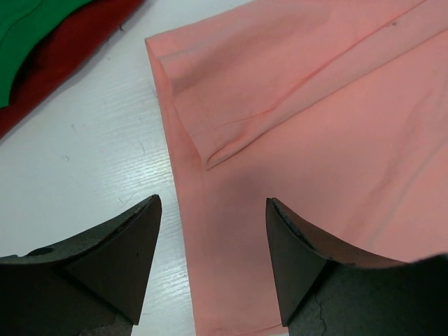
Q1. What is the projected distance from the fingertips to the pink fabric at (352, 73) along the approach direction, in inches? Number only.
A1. 6.4

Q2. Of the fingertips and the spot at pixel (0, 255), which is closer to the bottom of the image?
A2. the spot at pixel (0, 255)

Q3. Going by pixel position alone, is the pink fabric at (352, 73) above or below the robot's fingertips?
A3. above

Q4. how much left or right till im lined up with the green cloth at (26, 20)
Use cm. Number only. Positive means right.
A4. -15.1

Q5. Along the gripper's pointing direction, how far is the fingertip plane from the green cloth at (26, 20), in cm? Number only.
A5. 14.4

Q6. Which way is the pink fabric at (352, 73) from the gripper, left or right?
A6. right

